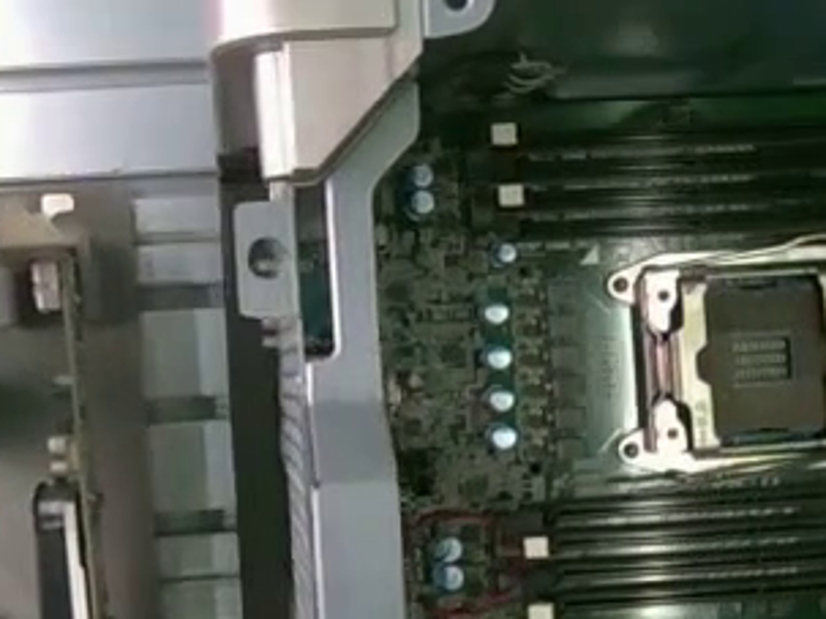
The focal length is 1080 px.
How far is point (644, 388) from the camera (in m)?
0.361
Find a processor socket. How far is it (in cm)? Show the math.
Location: (764, 366)
Edges: (753, 252), (766, 464)
Apparent size = √((766 − 753)² + (464 − 252)²) = 212 px
True size ≈ 7.2 cm
Distance from the camera = focal length × true size ÷ apparent size = 1080 × 7.2 ÷ 212 = 36.7 cm
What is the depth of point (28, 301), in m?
0.337
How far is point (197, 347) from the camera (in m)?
0.381
